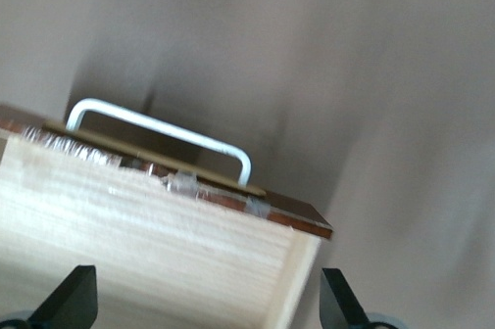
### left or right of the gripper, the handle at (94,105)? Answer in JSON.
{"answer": "left"}

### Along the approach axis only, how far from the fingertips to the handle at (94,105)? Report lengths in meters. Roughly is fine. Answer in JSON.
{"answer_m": 0.23}

